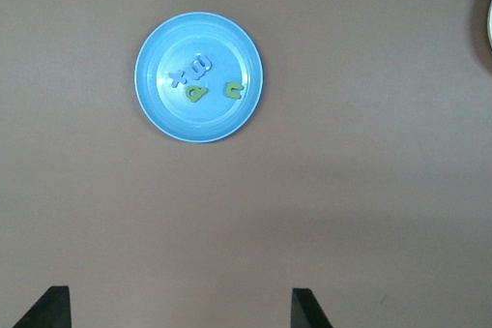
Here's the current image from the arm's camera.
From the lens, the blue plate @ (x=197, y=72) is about 0.60 meters away.
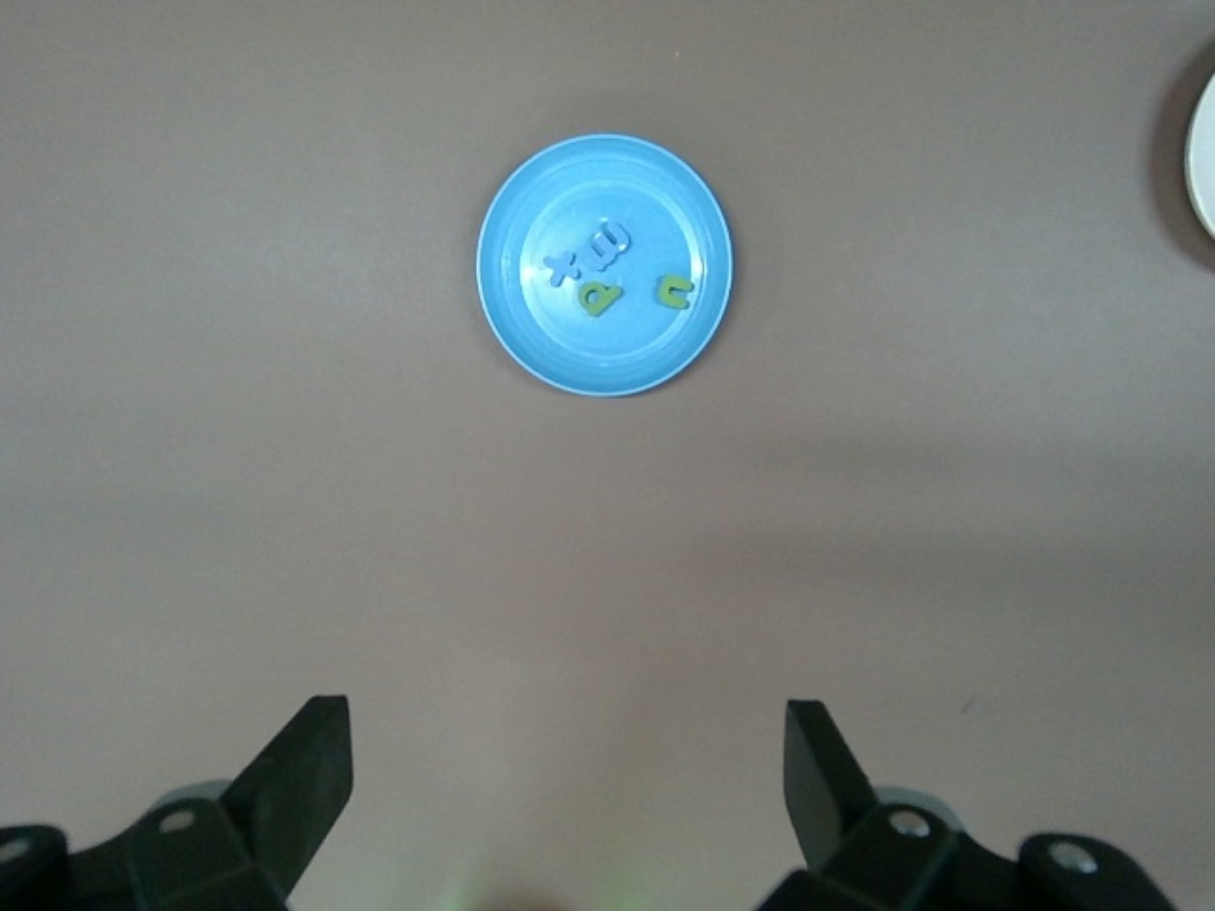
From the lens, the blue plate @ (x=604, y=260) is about 0.59 meters away.
